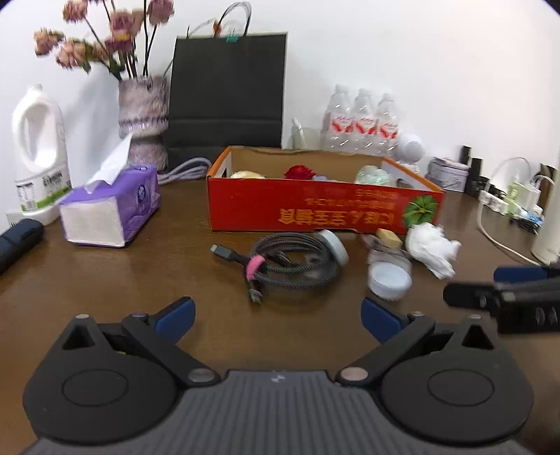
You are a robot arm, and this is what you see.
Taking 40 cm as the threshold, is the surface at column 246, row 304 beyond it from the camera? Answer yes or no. no
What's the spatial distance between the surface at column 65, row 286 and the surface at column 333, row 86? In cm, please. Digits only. 66.4
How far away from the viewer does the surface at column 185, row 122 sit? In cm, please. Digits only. 50.2
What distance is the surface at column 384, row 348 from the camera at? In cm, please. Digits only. 7.1
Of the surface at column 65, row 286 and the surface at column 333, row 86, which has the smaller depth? surface at column 65, row 286
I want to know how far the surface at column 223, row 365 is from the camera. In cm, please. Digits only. 15.8
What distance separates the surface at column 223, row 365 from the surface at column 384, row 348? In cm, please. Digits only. 12.4
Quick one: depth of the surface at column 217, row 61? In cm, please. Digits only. 45.3
